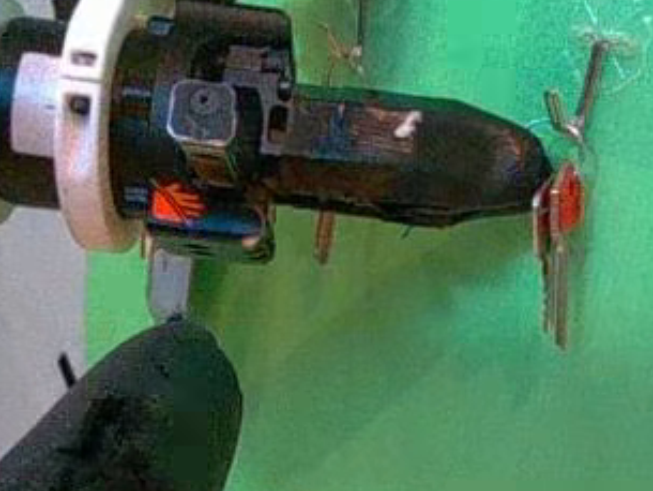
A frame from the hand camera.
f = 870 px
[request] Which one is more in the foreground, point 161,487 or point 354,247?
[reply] Point 161,487.
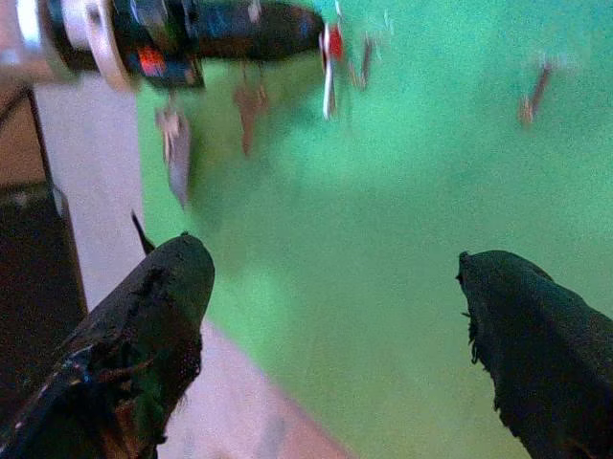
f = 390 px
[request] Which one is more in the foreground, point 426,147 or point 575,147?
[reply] Point 575,147.
